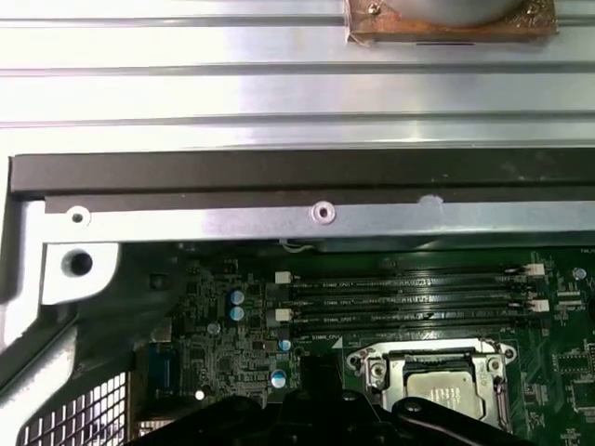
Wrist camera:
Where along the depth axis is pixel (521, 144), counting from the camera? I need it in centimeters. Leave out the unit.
27.0
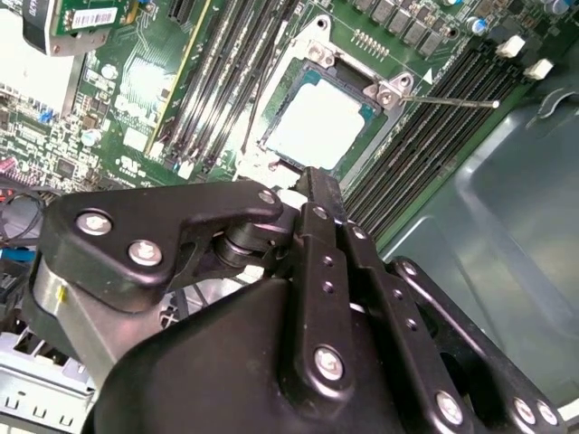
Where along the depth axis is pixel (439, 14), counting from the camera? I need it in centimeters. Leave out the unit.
18.4
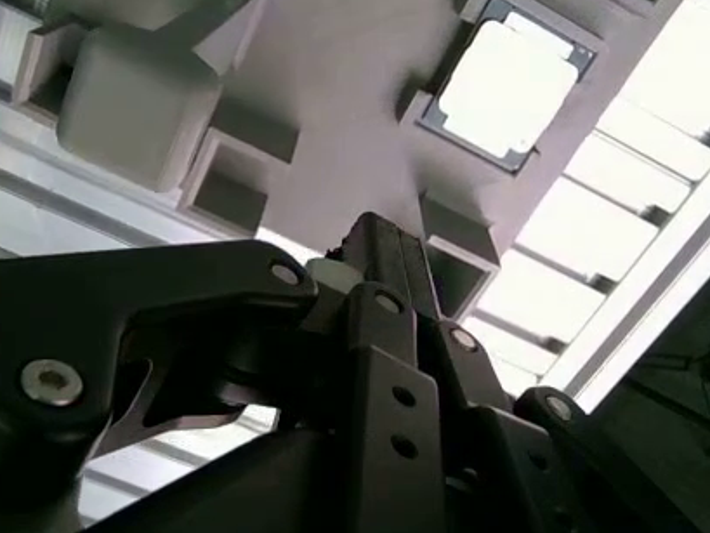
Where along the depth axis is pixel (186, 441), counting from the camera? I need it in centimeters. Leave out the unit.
38.2
